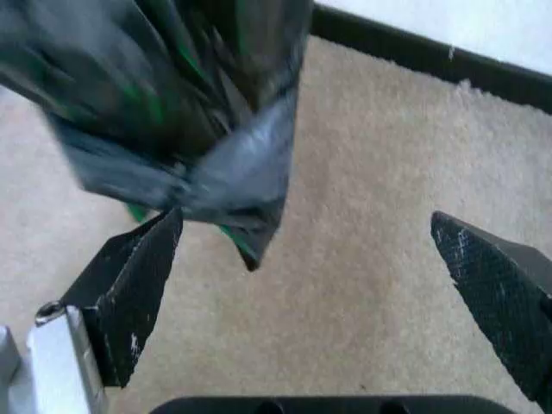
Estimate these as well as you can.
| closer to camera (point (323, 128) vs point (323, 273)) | point (323, 273) |
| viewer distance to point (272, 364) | 38.3 centimeters |
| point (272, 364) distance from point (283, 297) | 7.1 centimeters |
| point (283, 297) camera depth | 41.2 centimeters |
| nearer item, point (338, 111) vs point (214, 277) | point (214, 277) |
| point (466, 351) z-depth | 37.7 centimeters |
